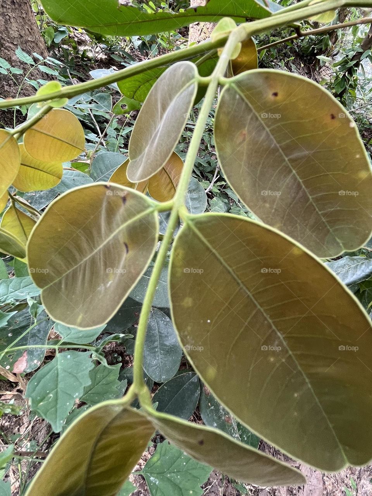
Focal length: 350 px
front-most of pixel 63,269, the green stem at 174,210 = the green stem at 174,210
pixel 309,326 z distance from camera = 12.4 cm
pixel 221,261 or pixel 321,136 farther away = pixel 321,136
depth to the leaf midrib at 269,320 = 12.8 cm
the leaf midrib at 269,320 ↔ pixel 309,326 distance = 1.4 cm
